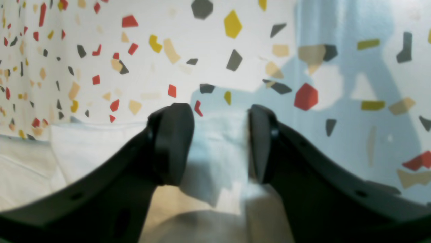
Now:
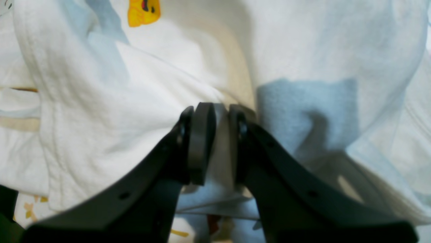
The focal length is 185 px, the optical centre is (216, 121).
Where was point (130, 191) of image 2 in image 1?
on the gripper
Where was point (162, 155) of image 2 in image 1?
on the gripper
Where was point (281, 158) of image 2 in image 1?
on the gripper
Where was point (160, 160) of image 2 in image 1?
on the gripper
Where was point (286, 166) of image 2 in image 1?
on the gripper
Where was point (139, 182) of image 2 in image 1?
on the gripper
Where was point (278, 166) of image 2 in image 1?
on the gripper
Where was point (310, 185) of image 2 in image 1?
on the gripper
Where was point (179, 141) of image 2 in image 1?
on the gripper
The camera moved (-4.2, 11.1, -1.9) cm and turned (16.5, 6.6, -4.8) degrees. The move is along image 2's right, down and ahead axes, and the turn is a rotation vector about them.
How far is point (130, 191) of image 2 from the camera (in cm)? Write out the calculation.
In image 1: it moves with the camera, so can't triangulate
Depth by eye ≈ 5.8 cm
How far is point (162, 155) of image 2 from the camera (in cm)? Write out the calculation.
In image 1: it moves with the camera, so can't triangulate
Depth by eye ≈ 7.6 cm
